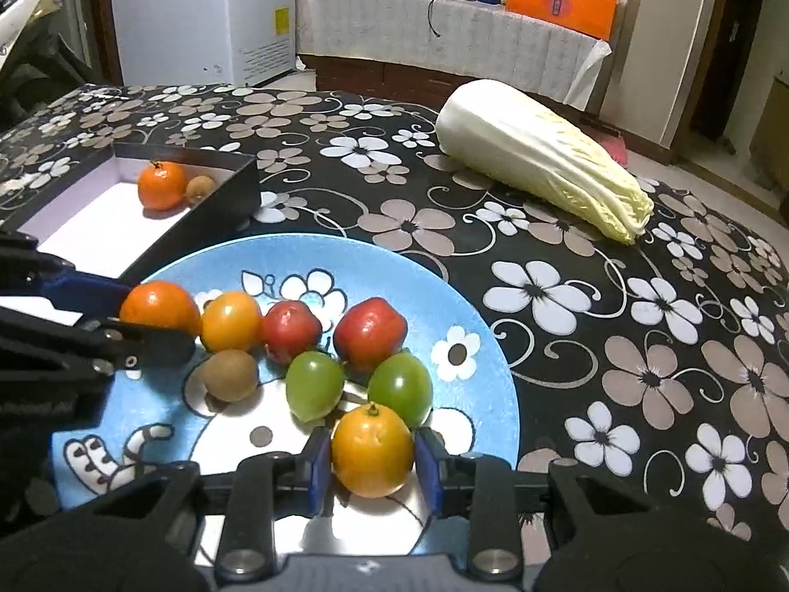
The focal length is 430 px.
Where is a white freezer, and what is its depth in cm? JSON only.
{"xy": [201, 27], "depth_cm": 145.2}
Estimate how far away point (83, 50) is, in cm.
159.8
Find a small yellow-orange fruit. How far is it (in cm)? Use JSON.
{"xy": [373, 456], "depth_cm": 13.6}
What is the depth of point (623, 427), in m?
0.20
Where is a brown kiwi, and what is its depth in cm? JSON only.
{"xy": [229, 375], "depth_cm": 18.6}
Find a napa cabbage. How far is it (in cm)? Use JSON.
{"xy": [544, 154], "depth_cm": 30.9}
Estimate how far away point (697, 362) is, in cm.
23.7
